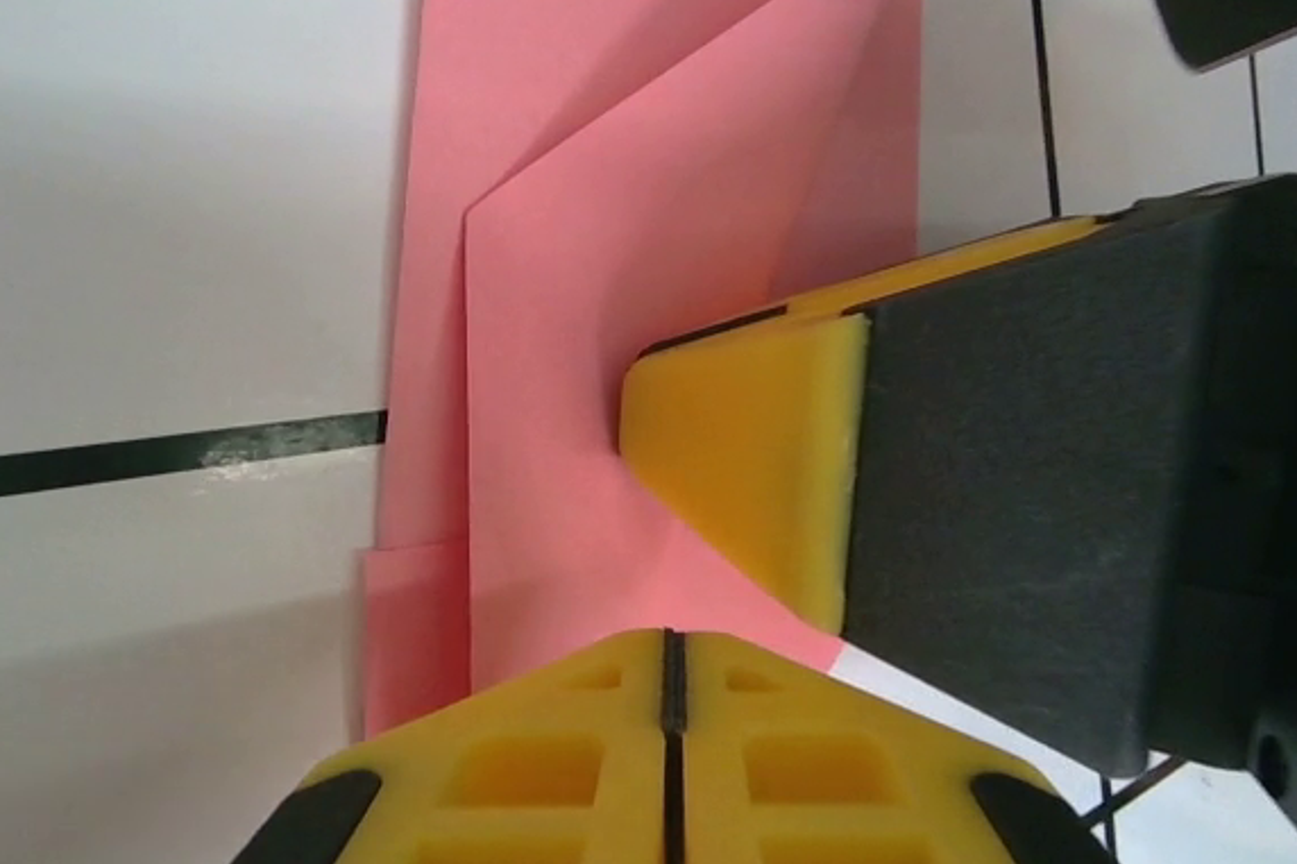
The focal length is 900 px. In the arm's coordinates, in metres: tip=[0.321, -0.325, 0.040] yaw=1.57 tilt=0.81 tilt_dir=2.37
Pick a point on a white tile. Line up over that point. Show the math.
White tile: pixel (150, 631)
Going straight down, the gripper lands at: (542, 623)
Offset right in the picture: about -0.045 m
Offset up in the picture: about 0.004 m
Picture right, in the arm's axes = (cos(yaw), sin(yaw)) = (cos(1.57), sin(1.57)) = (0.001, 1.000)
Picture up, in the arm's axes = (-sin(yaw), cos(yaw)) = (-1.000, 0.001)
Move = offset right * picture right + offset up * picture up = -0.045 * (0.001, 1.000) + 0.004 * (-1.000, 0.001) = (-0.004, -0.045) m
Goal = tip + move = (0.321, -0.325) + (-0.004, -0.045) = (0.317, -0.370) m
Distance to move = sqrt((-0.004)^2 + (-0.045)^2) = 0.045 m
Already lined up (within 0.02 m)? 0.045 >= 0.02, so no
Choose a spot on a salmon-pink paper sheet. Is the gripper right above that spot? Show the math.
Salmon-pink paper sheet: pixel (663, 139)
Going straight down, the gripper lands at: (542, 623)
Offset right in the picture: about 0.018 m
Offset up in the picture: about 0.068 m
Picture right, in the arm's axes = (cos(yaw), sin(yaw)) = (cos(1.57), sin(1.57)) = (0.001, 1.000)
Picture up, in the arm's axes = (-sin(yaw), cos(yaw)) = (-1.000, 0.001)
Move = offset right * picture right + offset up * picture up = 0.018 * (0.001, 1.000) + 0.068 * (-1.000, 0.001) = (-0.068, 0.018) m
Goal = tip + move = (0.321, -0.325) + (-0.068, 0.018) = (0.253, -0.307) m
Distance to move = sqrt((-0.068)^2 + 0.018^2) = 0.070 m
Lined up (within 0.02 m)? 0.070 >= 0.02, so no
